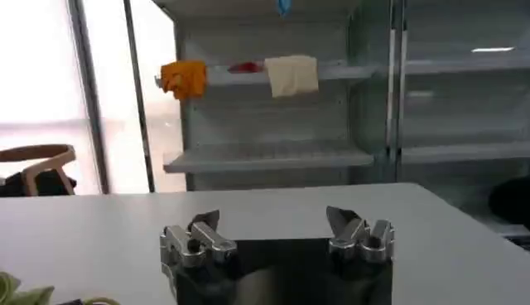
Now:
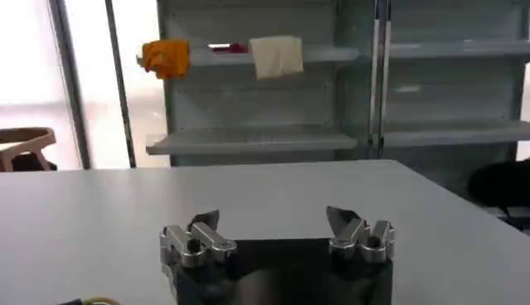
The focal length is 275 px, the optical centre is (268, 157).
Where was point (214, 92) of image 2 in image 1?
[228, 109]
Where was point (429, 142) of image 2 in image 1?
[448, 157]
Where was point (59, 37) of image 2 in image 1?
[81, 59]
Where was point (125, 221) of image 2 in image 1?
[153, 251]
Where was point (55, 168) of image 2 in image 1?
[74, 185]
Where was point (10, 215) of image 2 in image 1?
[43, 243]
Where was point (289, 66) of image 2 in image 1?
[304, 85]
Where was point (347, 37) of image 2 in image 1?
[361, 55]
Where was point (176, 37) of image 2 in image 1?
[193, 58]
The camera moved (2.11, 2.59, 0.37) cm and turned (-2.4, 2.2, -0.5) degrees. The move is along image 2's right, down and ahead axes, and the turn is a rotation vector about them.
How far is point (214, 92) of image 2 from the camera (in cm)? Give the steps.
Match in image 1: (228, 109)
Lens distortion: small
Without the rotation = (228, 109) rotated by (2.4, -2.2, 0.5) degrees = (217, 96)
Shift in y = 96 - 92 = 4 px, too small to triangulate
Depth ≈ 147.5 cm
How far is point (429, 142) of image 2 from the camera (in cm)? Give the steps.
Match in image 1: (448, 157)
Lens distortion: small
Without the rotation = (448, 157) rotated by (2.4, -2.2, 0.5) degrees = (433, 147)
Shift in y = 147 - 142 = 5 px, too small to triangulate
Depth ≈ 119.0 cm
